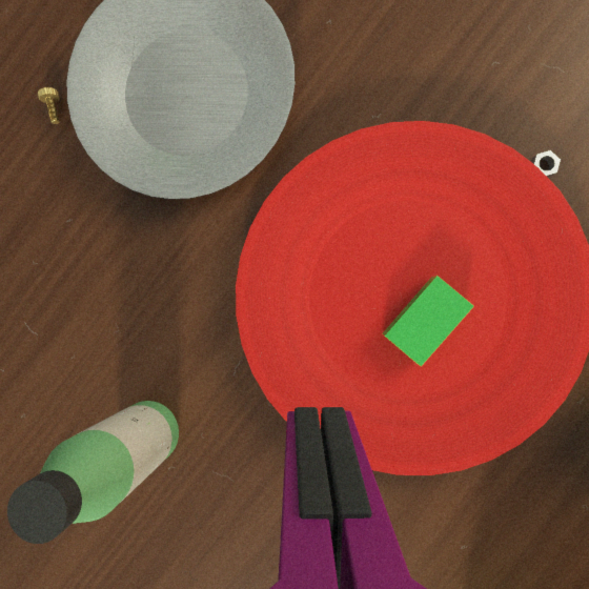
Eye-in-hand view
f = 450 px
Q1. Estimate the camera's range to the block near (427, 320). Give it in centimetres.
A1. 30.4

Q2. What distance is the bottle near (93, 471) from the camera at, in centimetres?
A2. 23.7

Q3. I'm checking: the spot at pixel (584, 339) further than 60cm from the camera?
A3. no

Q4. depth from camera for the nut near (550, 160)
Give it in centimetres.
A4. 31.5

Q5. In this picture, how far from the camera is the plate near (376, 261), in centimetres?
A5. 32.5

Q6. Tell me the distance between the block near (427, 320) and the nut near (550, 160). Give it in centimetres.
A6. 14.4

